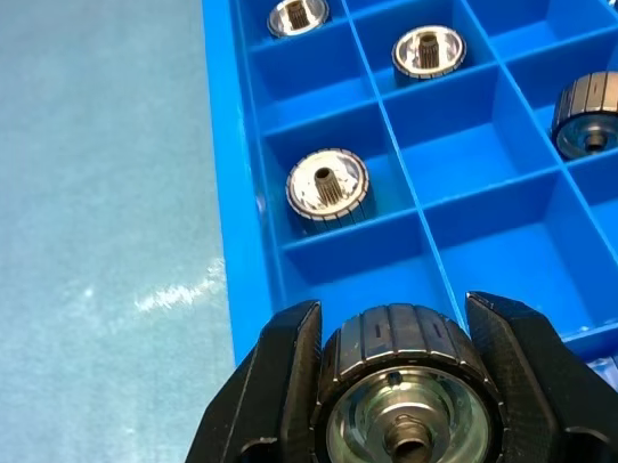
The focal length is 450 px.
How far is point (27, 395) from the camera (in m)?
0.185
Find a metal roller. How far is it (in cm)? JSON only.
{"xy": [408, 422], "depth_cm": 7.8}
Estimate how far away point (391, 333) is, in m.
0.085
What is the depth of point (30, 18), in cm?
32.4
